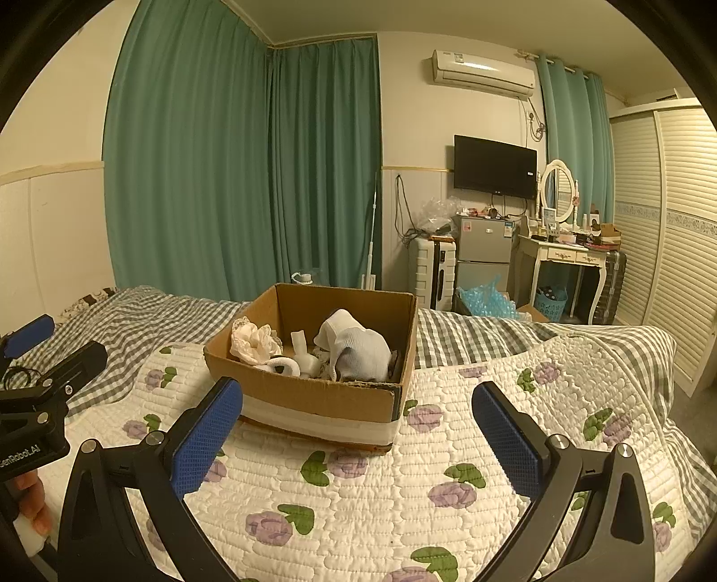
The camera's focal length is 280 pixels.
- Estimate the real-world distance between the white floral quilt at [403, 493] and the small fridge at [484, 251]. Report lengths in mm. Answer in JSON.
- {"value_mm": 1762}
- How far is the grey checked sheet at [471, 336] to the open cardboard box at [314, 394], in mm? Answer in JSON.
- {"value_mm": 341}
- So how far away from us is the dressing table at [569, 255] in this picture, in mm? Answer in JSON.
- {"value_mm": 1558}
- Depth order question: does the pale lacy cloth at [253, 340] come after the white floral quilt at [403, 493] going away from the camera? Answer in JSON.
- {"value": true}
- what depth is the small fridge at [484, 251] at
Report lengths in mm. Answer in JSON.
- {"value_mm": 1706}
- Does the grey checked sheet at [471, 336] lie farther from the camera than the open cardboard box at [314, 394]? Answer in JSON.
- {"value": true}
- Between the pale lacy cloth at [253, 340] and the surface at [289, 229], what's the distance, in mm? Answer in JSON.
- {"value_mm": 2032}
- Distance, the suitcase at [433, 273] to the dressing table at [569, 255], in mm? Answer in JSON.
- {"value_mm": 1074}
